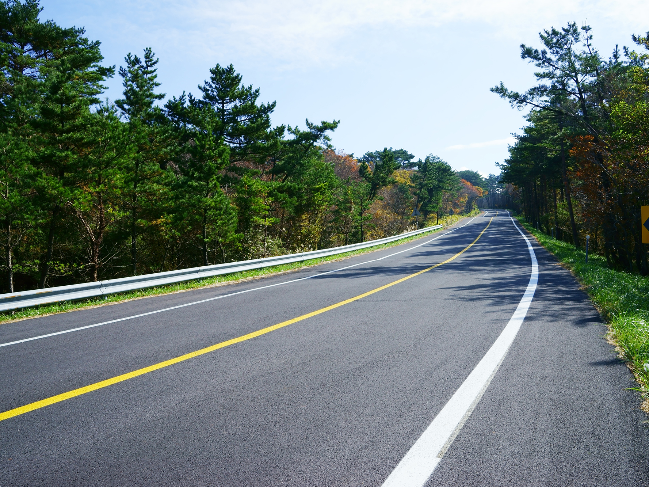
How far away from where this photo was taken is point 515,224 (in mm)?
50931

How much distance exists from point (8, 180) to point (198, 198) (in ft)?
26.2

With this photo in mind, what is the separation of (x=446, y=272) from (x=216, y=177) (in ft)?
48.4

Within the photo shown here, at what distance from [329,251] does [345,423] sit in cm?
1588

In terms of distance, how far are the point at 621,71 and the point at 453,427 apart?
22595 millimetres

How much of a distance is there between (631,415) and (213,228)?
71.9 feet

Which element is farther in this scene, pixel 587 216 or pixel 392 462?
pixel 587 216

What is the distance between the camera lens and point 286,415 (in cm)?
313

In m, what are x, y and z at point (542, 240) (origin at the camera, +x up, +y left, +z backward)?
(0.18, -13.31, -24.08)

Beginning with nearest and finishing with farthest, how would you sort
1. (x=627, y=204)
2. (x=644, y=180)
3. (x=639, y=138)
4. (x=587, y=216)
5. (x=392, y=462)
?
(x=392, y=462), (x=639, y=138), (x=644, y=180), (x=627, y=204), (x=587, y=216)

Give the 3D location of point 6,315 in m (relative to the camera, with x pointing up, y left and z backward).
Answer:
(-1.41, 6.29, -8.05)

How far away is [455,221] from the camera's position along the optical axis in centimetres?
6594

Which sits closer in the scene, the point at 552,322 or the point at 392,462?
the point at 392,462

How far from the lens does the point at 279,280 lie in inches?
467

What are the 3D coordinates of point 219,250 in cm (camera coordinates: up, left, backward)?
(-45, 692, -2653)

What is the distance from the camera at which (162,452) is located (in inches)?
106

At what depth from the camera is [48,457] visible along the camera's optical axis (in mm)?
2697

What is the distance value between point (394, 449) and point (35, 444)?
2511mm

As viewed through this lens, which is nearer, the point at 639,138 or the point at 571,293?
the point at 571,293

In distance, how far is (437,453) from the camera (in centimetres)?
253

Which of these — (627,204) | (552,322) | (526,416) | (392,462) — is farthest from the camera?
(627,204)

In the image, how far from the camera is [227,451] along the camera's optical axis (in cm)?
265

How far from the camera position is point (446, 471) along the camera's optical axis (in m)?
2.36
